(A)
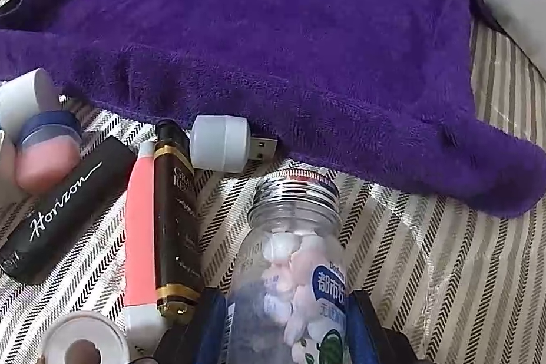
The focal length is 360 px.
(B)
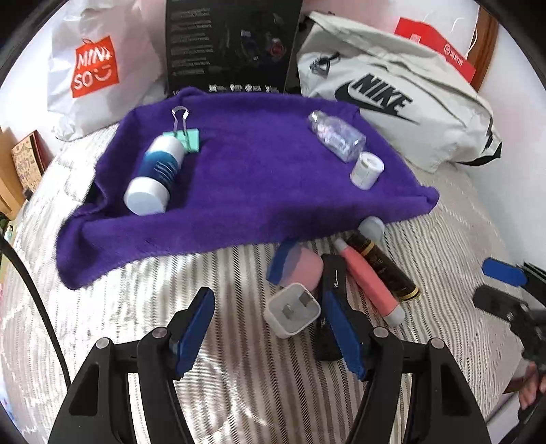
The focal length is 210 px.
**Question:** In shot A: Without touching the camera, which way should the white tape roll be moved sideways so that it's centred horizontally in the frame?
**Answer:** right

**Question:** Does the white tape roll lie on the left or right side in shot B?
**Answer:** right

